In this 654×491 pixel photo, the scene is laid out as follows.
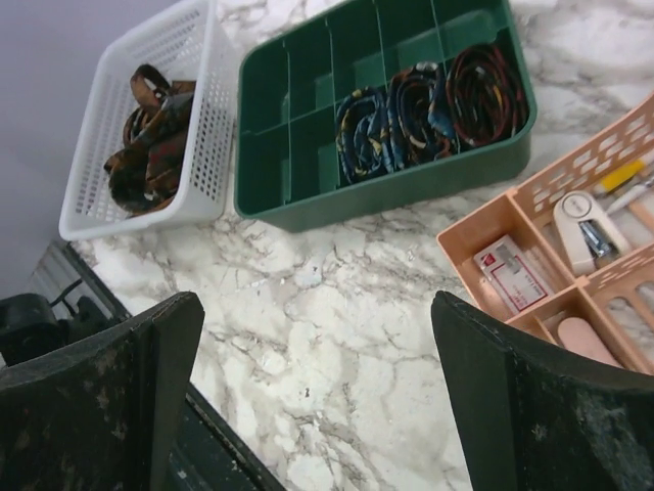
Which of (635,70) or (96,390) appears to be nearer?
(96,390)

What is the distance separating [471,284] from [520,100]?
16.6cm

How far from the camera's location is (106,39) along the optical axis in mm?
705

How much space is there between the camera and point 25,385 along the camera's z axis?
65mm

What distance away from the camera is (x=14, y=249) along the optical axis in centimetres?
74.3

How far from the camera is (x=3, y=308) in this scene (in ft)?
1.702

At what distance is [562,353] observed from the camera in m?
0.085

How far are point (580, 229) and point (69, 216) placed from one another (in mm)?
642

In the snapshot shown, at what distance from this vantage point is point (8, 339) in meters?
0.495

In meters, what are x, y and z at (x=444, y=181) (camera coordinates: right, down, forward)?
(0.106, -0.062, 0.372)

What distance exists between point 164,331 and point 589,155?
31.3 centimetres

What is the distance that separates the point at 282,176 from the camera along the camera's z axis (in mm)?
512

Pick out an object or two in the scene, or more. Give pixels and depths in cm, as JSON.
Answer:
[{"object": "green divided tray", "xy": [308, 92], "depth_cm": 51.6}]

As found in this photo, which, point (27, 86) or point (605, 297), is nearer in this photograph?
point (605, 297)

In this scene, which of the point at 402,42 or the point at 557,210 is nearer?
the point at 557,210

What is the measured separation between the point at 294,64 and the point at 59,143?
49.7 cm

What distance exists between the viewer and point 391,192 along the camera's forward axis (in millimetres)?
389

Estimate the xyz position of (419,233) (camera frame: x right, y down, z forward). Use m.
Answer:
(0.093, -0.015, 0.419)
